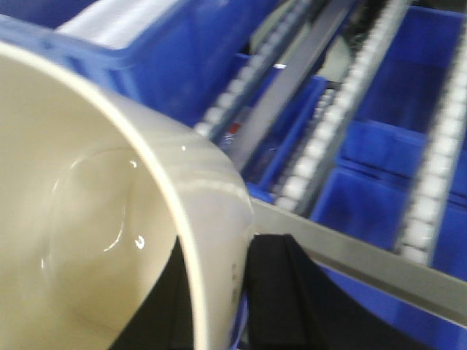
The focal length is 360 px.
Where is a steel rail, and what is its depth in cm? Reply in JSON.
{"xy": [365, 263], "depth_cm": 40.9}
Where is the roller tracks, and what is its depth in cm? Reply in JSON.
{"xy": [343, 124], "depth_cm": 55.1}
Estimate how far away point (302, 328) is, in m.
0.077
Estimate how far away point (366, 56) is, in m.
0.628
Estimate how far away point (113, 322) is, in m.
0.166
